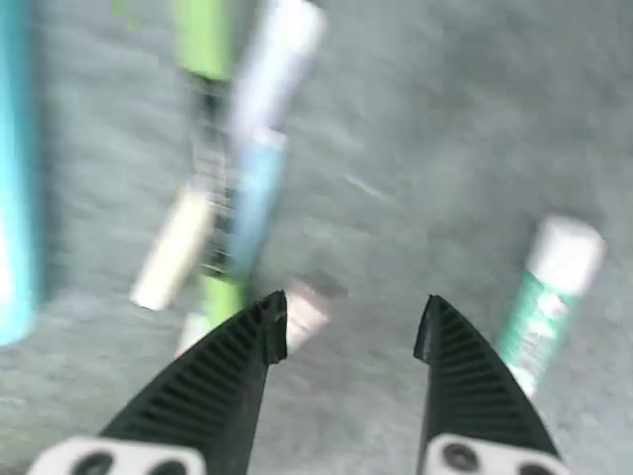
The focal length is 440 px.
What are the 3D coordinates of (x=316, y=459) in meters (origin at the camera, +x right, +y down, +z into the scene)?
(-0.005, 0.125, 0.253)

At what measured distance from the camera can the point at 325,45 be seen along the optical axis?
0.157m

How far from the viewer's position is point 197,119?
0.170 metres

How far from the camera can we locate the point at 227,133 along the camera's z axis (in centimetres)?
17.2

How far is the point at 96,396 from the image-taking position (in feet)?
0.775

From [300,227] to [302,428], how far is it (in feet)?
0.395

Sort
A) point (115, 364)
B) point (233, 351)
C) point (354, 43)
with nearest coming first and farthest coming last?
1. point (233, 351)
2. point (354, 43)
3. point (115, 364)

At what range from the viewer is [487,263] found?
0.193m

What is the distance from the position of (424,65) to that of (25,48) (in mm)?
144

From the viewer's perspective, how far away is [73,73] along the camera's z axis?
165mm

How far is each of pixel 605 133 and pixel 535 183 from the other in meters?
0.030

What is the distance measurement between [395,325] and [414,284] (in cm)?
2.4

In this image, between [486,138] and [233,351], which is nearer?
[233,351]

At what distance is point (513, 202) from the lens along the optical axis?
180mm

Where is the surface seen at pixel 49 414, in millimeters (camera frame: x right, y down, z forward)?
(-151, 96, 243)

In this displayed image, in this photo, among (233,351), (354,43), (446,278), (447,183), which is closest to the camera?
(233,351)

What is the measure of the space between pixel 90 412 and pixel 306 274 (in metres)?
0.148

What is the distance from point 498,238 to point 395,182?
5.1cm

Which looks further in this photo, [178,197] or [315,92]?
[178,197]

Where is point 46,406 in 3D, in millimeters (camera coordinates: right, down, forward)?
(-151, 91, 241)

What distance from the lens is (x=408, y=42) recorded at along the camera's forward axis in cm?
15.5

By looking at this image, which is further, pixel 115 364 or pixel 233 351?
pixel 115 364

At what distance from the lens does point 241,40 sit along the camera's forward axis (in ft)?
0.516
